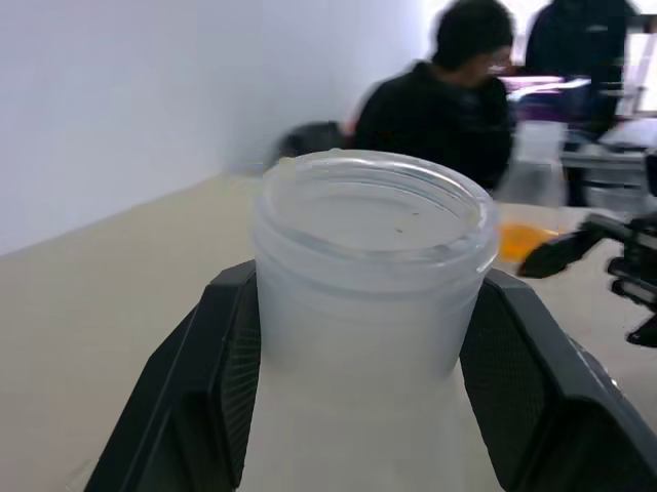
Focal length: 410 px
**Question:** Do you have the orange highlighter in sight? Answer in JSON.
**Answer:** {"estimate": false}

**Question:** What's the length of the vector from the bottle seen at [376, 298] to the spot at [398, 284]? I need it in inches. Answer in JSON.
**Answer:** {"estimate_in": 0.2}

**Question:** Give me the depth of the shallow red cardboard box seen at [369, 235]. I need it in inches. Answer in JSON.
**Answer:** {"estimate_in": null}

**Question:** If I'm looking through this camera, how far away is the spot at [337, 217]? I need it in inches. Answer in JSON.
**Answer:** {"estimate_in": 3.4}

